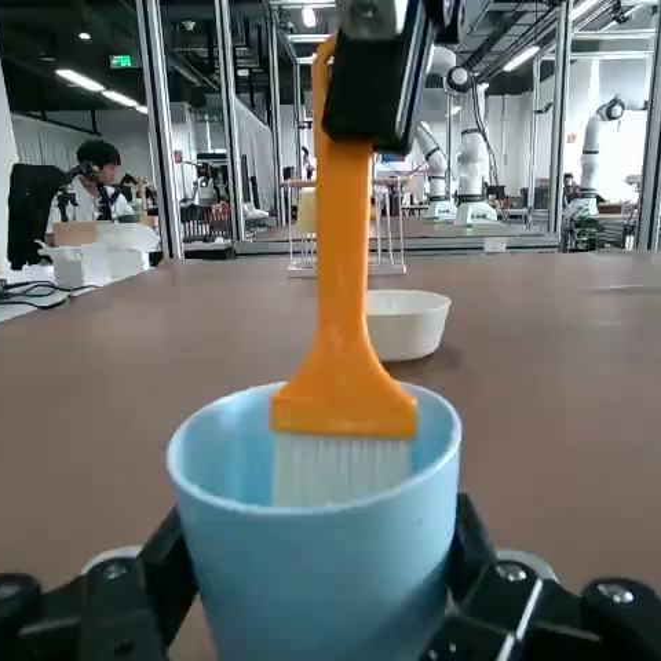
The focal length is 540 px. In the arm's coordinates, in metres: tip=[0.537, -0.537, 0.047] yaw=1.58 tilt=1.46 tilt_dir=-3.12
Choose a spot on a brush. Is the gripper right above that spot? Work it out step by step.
Brush: pixel (339, 346)
Spot straight below the gripper: (330, 511)
Error right in the image ~ 0.006 m
Error up in the image ~ -0.014 m (as if seen from straight overhead; perspective puts the point's pixel above the landing spot)
Image right, in the arm's axes = (cos(yaw), sin(yaw)) = (cos(1.58), sin(1.58)) = (-0.009, 1.000)
Image up, in the arm's axes = (-sin(yaw), cos(yaw)) = (-1.000, -0.009)
Move = error right * image right + error up * image up = 0.006 * (-0.009, 1.000) + (-0.014) * (-1.000, -0.009) = (0.014, 0.006) m
New position = tip + move = (0.537, -0.537) + (0.014, 0.006) = (0.551, -0.531) m
Length of the move = sqrt(0.014**2 + 0.006**2) = 0.015 m
Lined up (within 0.02 m)? 0.015 < 0.02, so yes
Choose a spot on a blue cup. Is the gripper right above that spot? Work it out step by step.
Blue cup: pixel (314, 546)
Spot straight below the gripper: (330, 511)
Error right in the image ~ 0.003 m
Error up in the image ~ -0.050 m
Image right, in the arm's axes = (cos(yaw), sin(yaw)) = (cos(1.58), sin(1.58)) = (-0.009, 1.000)
Image up, in the arm's axes = (-sin(yaw), cos(yaw)) = (-1.000, -0.009)
Move = error right * image right + error up * image up = 0.003 * (-0.009, 1.000) + (-0.050) * (-1.000, -0.009) = (0.050, 0.003) m
New position = tip + move = (0.537, -0.537) + (0.050, 0.003) = (0.587, -0.534) m
Length of the move = sqrt(0.050**2 + 0.003**2) = 0.050 m
Lined up (within 0.02 m)? 0.050 >= 0.02, so no
